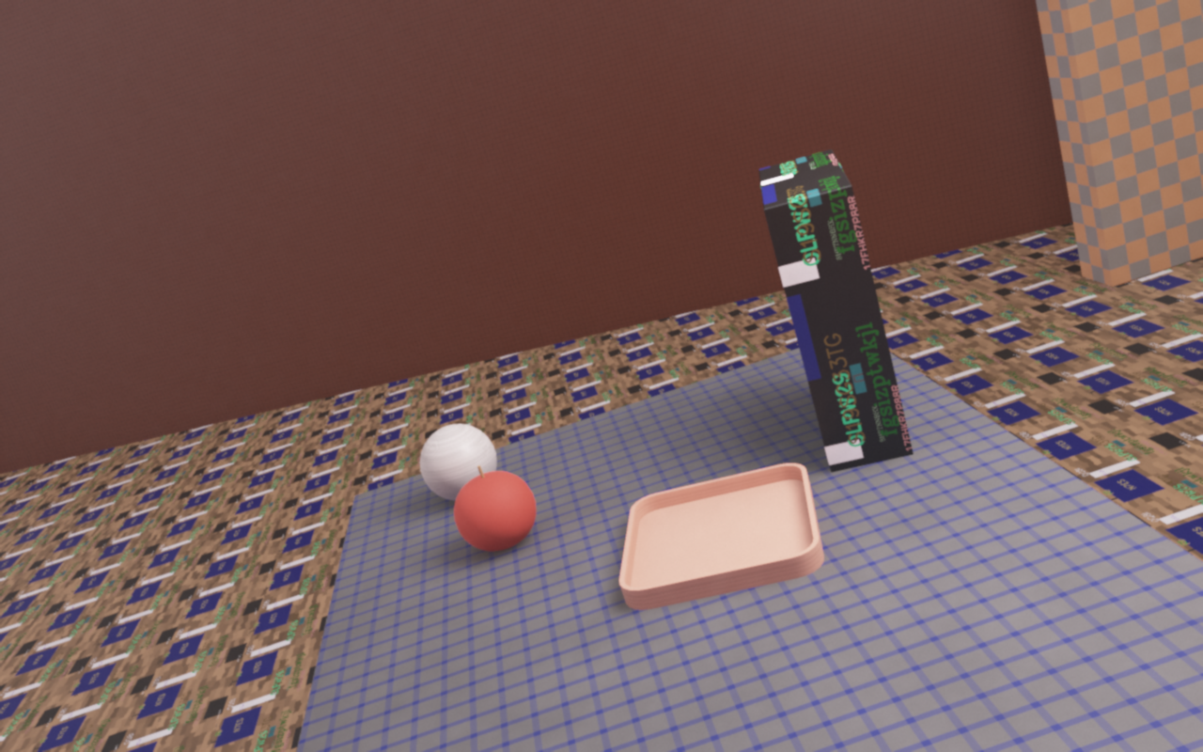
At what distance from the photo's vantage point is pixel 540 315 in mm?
3777

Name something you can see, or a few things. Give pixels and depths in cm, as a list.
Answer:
- tray [721, 538]: 75.3 cm
- box [835, 310]: 76.0 cm

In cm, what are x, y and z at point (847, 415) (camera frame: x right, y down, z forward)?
(17.6, 2.9, 78.5)

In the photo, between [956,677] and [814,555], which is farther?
[814,555]

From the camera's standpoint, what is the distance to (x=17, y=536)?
3.57m

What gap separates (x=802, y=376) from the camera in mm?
1001

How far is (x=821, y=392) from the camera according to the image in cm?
78.2

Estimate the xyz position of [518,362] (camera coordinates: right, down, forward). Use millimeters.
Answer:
(-283, -46, 3728)

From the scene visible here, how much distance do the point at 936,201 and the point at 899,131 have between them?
24.9 cm

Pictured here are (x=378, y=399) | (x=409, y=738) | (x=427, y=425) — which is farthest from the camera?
(x=378, y=399)

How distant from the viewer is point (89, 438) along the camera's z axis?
4.32 metres

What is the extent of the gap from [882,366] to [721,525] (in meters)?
0.16

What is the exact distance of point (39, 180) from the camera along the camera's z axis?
394.5cm

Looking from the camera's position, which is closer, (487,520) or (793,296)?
(793,296)

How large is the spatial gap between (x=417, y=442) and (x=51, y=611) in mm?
1055

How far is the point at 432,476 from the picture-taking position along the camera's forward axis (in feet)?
3.06

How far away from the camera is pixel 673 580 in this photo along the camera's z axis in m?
0.72

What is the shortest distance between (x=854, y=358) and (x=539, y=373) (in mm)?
2785
